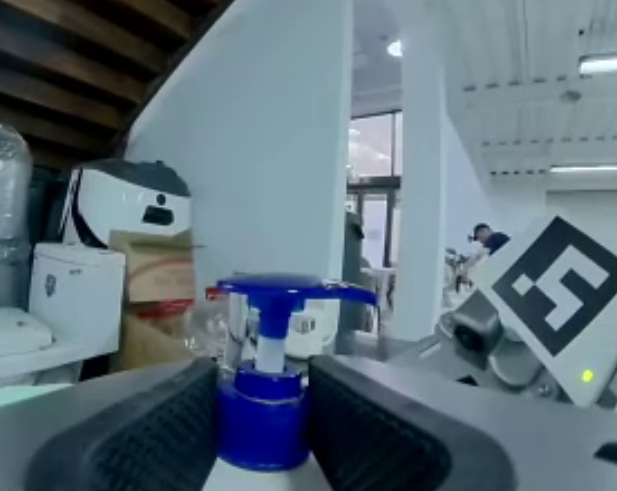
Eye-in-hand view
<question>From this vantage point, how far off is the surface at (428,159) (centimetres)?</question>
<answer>191.3 centimetres.</answer>
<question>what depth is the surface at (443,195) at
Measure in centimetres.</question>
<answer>190.2 centimetres.</answer>
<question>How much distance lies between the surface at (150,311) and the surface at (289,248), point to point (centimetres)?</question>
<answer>58.6 centimetres.</answer>
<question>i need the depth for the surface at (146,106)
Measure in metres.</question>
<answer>1.884 metres.</answer>
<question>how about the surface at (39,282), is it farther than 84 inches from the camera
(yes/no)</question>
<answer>No.</answer>
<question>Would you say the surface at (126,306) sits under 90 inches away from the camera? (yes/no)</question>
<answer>Yes.</answer>
